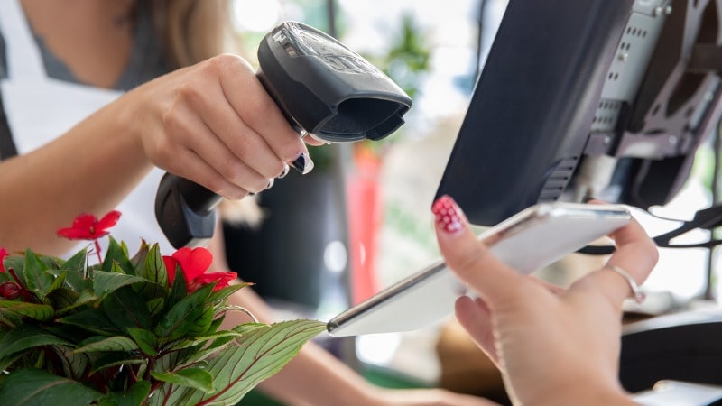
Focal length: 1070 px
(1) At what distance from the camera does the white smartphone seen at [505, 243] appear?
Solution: 43.0 cm
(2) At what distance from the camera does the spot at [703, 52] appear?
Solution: 58.6 cm
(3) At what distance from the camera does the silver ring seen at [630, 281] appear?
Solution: 45.7 cm
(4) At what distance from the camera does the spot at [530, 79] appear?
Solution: 52.7 cm
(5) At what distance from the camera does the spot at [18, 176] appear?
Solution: 64.3 cm
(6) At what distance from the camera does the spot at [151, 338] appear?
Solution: 44.0 cm
